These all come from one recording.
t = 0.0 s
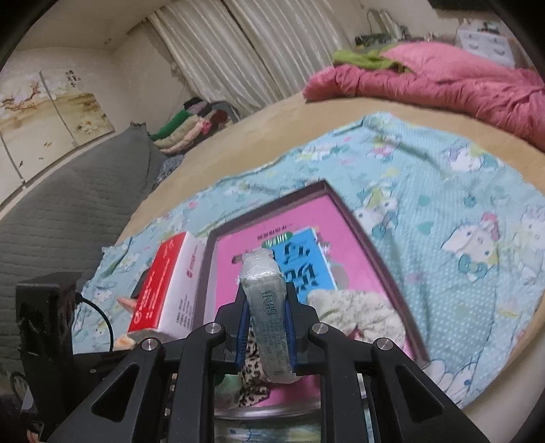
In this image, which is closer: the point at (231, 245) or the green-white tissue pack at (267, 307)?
The green-white tissue pack at (267, 307).

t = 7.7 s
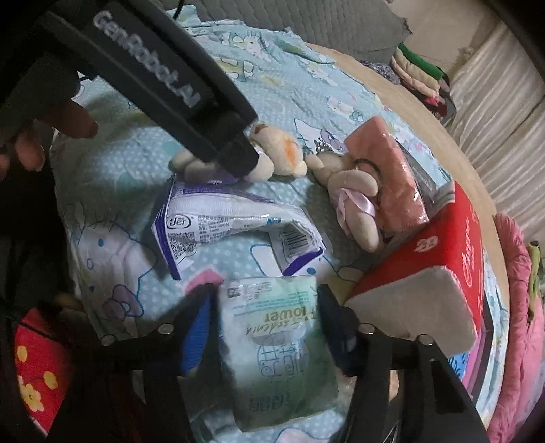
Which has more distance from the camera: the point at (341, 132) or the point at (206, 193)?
The point at (341, 132).

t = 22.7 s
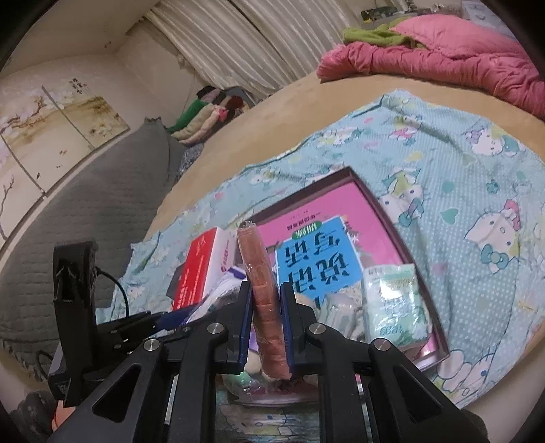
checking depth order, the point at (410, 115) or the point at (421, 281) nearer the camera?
The point at (421, 281).

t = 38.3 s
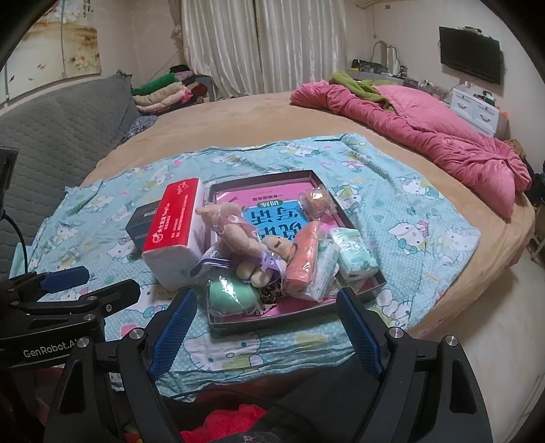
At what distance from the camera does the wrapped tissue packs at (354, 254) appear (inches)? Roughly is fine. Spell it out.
Ten inches.

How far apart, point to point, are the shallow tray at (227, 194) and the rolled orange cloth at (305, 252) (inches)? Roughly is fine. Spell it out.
Ten inches.

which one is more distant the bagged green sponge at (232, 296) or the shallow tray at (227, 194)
The shallow tray.

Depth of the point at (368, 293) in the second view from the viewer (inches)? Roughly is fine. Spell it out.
Four inches.

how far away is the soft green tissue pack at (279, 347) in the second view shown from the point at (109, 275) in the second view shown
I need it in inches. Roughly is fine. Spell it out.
Four inches.

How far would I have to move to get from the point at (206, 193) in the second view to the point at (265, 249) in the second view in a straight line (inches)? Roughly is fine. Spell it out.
Two inches.

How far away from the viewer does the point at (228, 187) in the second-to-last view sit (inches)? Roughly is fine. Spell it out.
Twenty-six inches.

